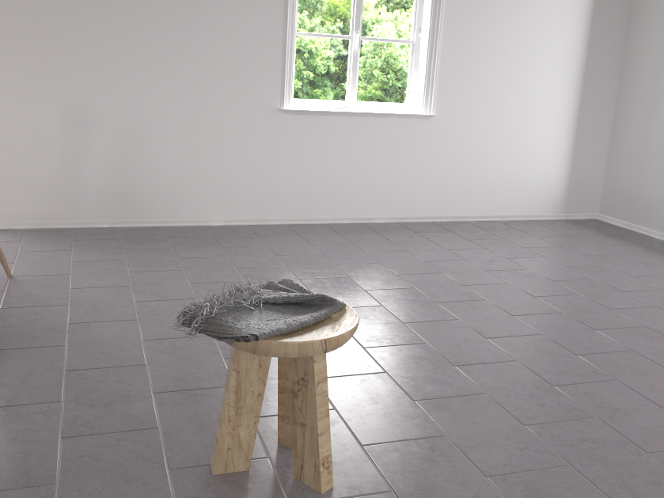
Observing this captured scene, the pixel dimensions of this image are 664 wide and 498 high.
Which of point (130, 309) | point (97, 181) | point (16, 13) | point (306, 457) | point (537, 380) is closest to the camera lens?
point (306, 457)

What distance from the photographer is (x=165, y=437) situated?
2234 mm

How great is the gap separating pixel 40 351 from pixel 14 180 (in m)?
2.21

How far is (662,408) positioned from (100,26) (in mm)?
3910

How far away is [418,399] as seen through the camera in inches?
103

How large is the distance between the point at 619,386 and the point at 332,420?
1.22m

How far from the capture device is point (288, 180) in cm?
523

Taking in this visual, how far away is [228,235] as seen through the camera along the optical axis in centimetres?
485

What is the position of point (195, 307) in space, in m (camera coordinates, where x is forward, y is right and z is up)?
(1.98, -0.38, -0.16)

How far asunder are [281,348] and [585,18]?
4926 mm

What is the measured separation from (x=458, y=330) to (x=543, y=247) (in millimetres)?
2005

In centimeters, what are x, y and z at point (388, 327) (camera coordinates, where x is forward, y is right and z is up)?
(331, 26, -37)

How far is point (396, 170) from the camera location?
5.49m

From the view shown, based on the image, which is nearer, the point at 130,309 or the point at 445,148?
the point at 130,309

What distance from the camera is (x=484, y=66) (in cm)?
551

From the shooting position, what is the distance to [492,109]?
5.63 metres

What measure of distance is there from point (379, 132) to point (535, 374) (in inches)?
113

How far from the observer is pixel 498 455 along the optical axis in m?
2.26

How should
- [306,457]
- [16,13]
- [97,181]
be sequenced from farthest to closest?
[97,181]
[16,13]
[306,457]

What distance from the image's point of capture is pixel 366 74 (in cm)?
543

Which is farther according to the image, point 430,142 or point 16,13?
point 430,142

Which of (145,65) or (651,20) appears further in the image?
(651,20)

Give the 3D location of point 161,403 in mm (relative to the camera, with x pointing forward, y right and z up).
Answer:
(2450, -594, -538)
